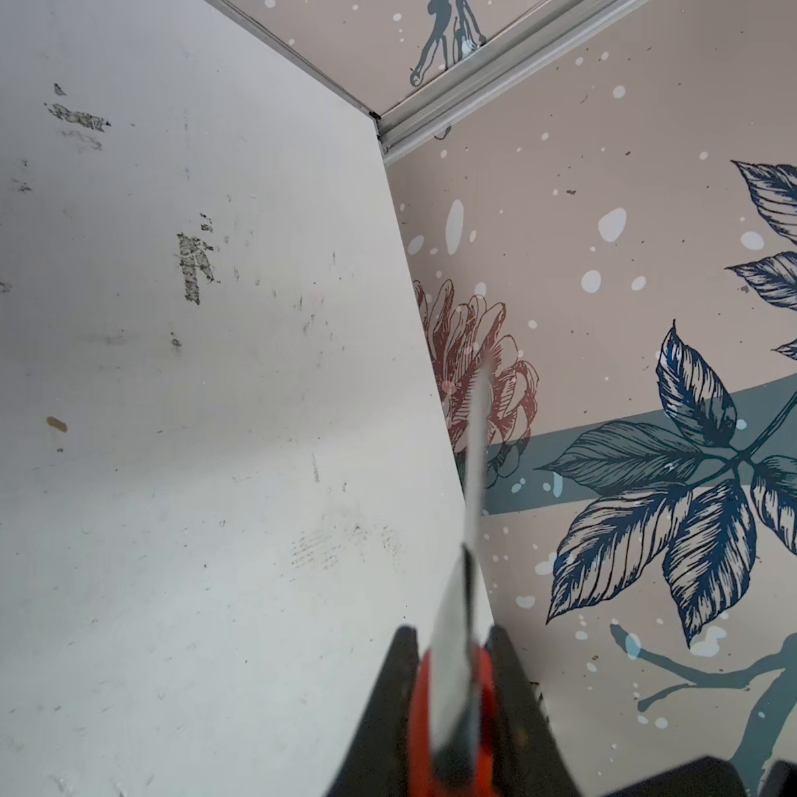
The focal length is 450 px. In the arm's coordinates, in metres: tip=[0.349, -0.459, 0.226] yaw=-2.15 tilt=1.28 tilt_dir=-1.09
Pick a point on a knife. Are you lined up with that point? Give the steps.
Knife: pixel (458, 622)
Spot straight below the gripper: (12, 661)
Gap right in the picture ≈ -0.004 m
Gap up in the picture ≈ 0.003 m
Picture right, in the arm's axes = (cos(yaw), sin(yaw)) = (cos(-2.15), sin(-2.15)) = (-0.547, -0.837)
Picture up, in the arm's axes = (-sin(yaw), cos(yaw)) = (0.837, -0.547)
Move = gap right × picture right + gap up × picture up = -0.004 × (-0.547, -0.837) + 0.003 × (0.837, -0.547) = (0.005, 0.002) m
Goal = tip + move = (0.349, -0.459) + (0.005, 0.002) = (0.354, -0.457) m
Length of the move = √(0.005² + 0.002²) = 0.005 m
Lined up (within 0.02 m)? 0.005 < 0.02, so yes
